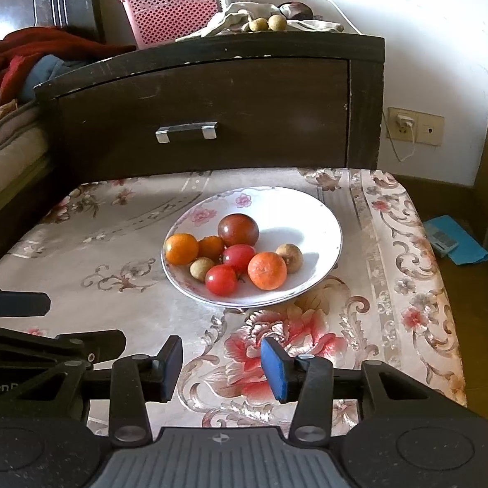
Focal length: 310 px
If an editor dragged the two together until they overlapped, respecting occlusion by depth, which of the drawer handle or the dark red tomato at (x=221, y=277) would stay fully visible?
The dark red tomato.
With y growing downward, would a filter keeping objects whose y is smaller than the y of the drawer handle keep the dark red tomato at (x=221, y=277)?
No.
